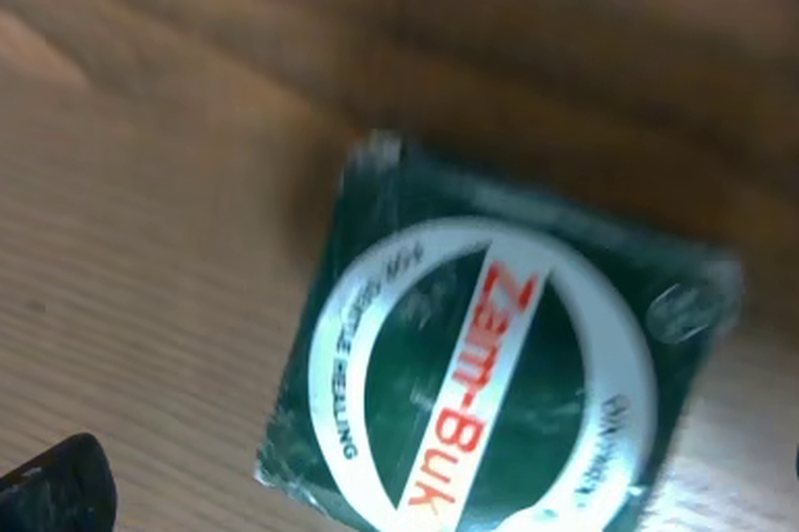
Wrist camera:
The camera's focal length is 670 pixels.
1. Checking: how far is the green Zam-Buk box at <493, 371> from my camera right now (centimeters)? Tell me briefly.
Maybe 10.4cm.
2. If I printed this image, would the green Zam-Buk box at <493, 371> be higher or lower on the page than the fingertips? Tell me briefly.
In the image, the green Zam-Buk box at <493, 371> appears higher than the fingertips.
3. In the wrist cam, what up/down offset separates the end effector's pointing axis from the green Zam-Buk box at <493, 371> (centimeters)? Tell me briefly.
0.8cm up in the wrist view.
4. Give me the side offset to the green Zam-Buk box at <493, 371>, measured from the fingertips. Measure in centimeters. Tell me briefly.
For the green Zam-Buk box at <493, 371>: 0.9cm right.
